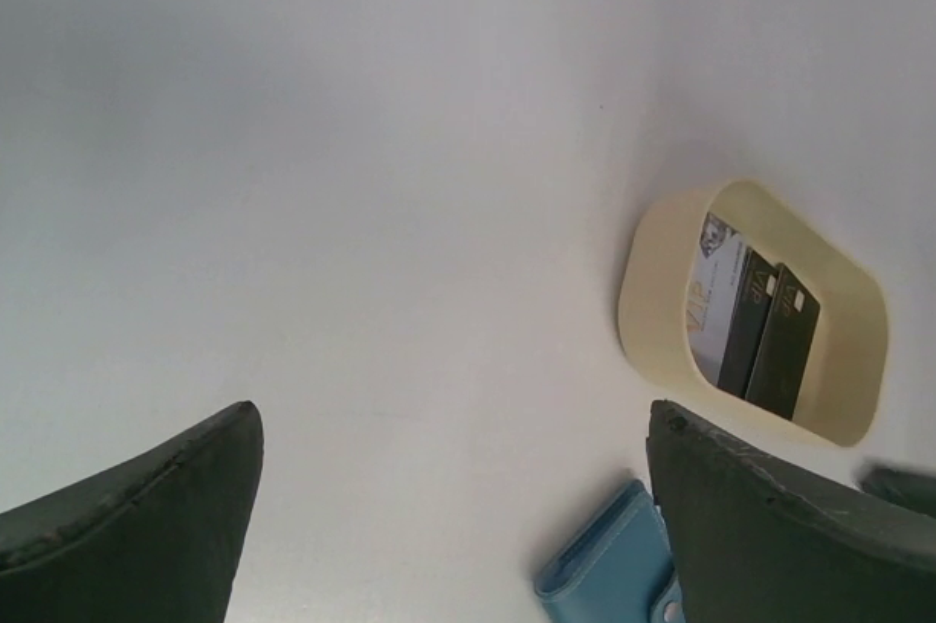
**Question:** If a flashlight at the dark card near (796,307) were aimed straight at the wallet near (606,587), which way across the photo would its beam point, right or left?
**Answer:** left

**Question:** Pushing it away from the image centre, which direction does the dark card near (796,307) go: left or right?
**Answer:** right

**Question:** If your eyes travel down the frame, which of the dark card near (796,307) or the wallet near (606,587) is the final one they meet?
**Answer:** the wallet

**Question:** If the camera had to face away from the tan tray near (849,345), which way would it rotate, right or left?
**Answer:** left

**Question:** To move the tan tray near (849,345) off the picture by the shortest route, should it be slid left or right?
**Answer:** right

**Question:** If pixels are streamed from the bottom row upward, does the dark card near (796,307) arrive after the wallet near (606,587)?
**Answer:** yes

